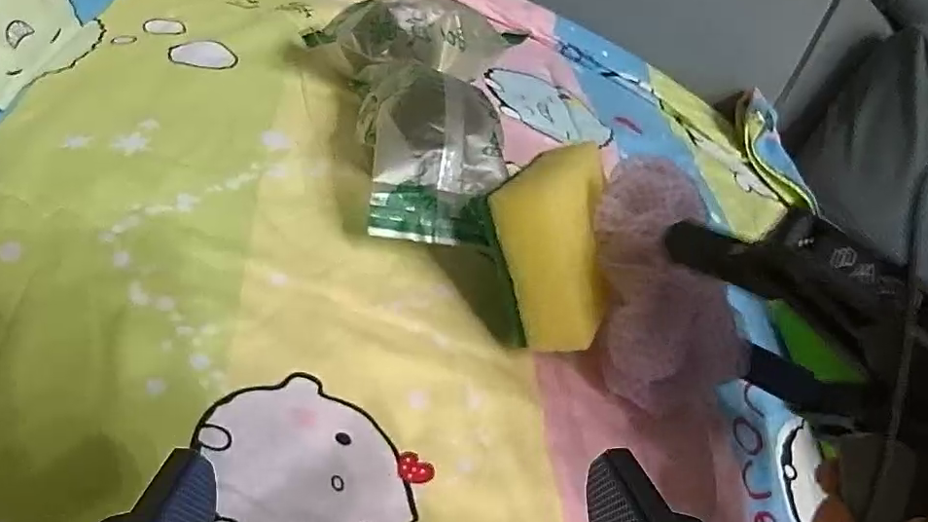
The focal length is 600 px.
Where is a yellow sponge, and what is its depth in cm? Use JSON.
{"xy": [542, 213], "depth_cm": 21.3}
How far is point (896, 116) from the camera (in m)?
0.528
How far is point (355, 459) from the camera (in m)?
0.183
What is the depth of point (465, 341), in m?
0.234
